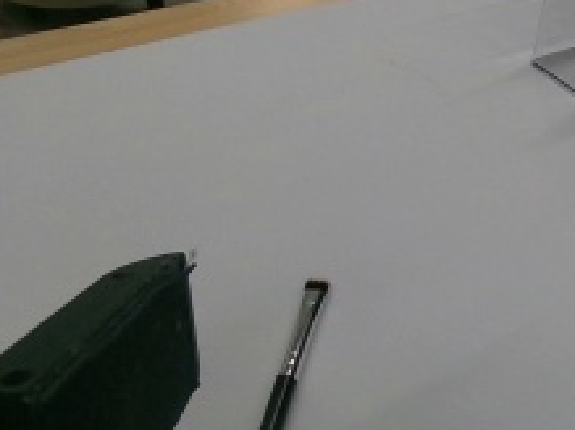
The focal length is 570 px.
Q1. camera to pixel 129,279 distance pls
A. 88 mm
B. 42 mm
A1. A

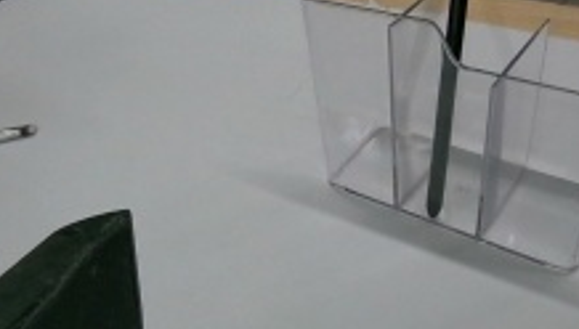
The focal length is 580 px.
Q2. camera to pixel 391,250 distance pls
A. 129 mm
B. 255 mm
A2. B

